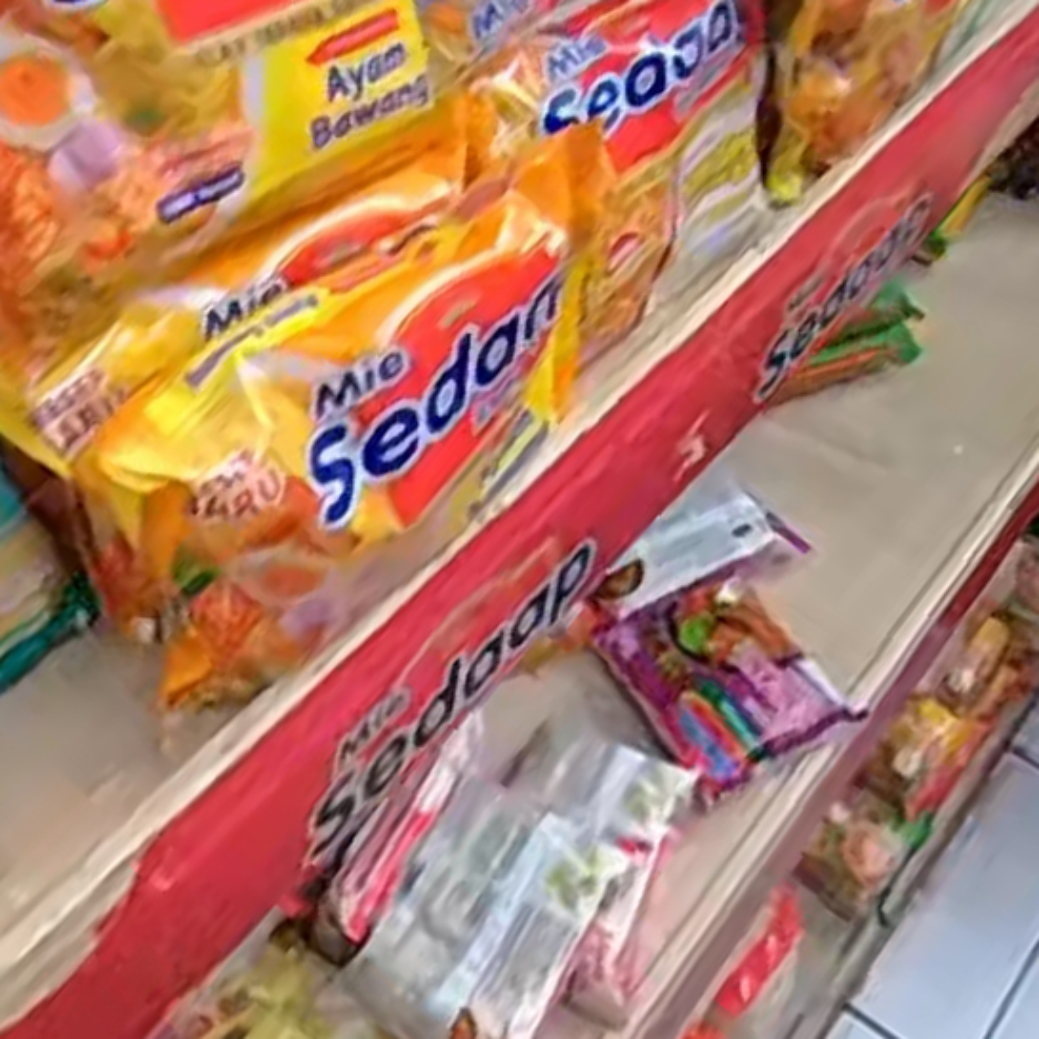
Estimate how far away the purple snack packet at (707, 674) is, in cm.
78.3
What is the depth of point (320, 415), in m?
0.316
